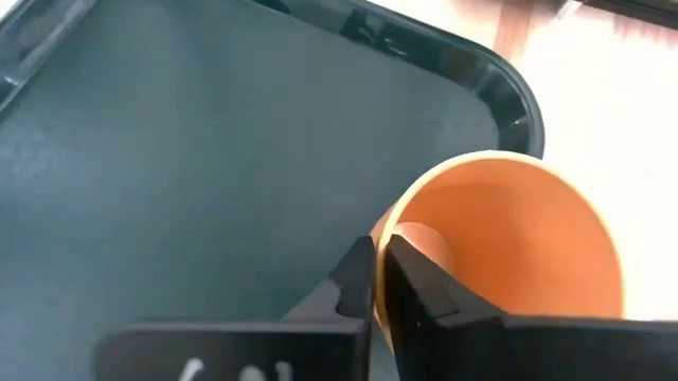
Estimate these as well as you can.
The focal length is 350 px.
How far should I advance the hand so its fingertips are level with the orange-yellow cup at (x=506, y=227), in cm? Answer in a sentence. The orange-yellow cup at (x=506, y=227) lies ahead of the gripper tips, along the gripper axis, by 3.3 cm.
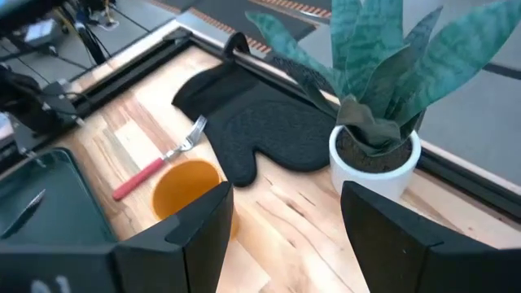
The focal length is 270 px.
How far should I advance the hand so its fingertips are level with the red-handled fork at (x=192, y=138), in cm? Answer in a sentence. The red-handled fork at (x=192, y=138) lies ahead of the gripper tips, along the gripper axis, by 34.2 cm.
